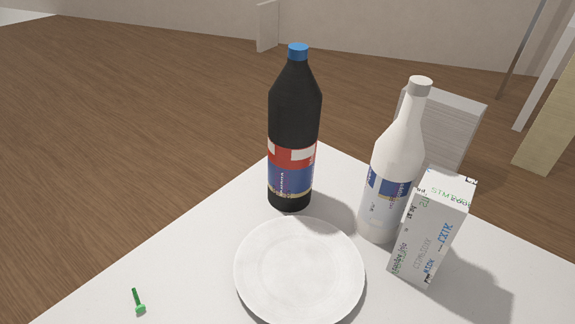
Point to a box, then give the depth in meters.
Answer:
[431, 224], 0.481 meters

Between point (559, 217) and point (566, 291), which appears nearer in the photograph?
point (566, 291)

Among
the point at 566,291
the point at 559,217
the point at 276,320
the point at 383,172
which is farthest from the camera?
the point at 559,217

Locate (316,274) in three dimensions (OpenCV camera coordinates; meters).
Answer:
(0.047, 0.184, 0.566)

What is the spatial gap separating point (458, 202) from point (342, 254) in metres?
0.215

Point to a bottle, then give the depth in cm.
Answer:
(394, 168), 51.4 cm

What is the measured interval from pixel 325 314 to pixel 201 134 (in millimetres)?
1966

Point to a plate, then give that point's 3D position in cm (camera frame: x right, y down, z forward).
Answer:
(298,271), at (1.8, 18.0, 56.9)

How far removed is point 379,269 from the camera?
583 mm

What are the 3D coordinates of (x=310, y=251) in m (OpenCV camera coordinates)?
(0.041, 0.155, 0.600)

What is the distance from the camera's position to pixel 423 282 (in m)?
0.549

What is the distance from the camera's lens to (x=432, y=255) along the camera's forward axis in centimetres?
51.0

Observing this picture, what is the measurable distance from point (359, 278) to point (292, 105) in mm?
293

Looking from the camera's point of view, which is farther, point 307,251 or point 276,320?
point 307,251

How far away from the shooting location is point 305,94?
524mm

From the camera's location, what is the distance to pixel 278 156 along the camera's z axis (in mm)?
593

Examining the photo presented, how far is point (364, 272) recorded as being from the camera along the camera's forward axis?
22.01 inches

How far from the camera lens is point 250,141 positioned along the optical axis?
229.0 centimetres

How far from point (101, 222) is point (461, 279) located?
1671 mm

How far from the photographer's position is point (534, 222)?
6.029 feet
